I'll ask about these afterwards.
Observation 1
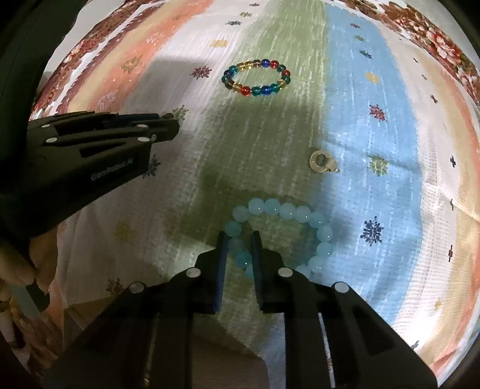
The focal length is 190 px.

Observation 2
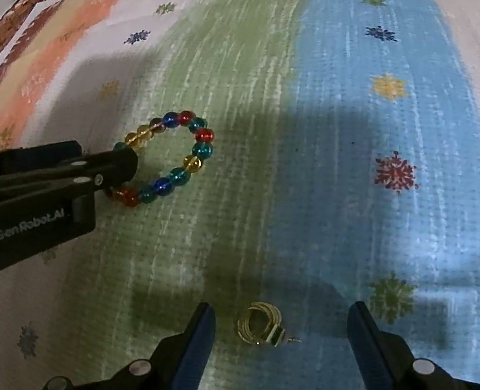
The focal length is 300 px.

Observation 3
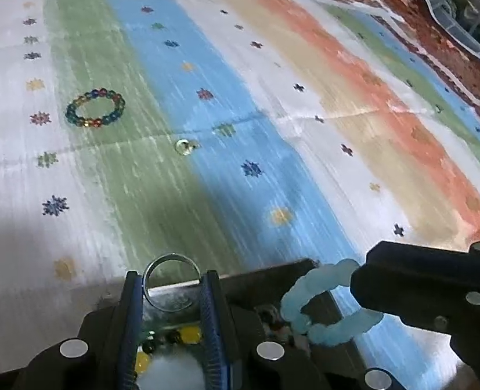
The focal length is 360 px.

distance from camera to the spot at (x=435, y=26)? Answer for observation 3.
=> 102.6 cm
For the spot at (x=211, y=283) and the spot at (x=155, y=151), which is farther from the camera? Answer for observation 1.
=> The spot at (x=155, y=151)
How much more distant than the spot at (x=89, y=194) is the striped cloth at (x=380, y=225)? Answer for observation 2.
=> 2.3 cm
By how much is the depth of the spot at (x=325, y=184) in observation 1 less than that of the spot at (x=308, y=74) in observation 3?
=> 39.1 cm
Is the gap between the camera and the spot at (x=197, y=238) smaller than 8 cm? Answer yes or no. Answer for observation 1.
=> No
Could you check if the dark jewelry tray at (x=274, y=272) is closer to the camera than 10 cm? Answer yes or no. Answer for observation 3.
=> No
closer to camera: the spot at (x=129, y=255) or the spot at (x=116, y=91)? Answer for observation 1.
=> The spot at (x=129, y=255)
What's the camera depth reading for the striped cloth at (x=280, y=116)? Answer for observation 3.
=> 42.8 cm
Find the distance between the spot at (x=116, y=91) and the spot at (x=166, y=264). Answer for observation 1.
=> 22.8 cm
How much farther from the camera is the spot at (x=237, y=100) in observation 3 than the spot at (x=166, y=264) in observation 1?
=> 29.9 cm
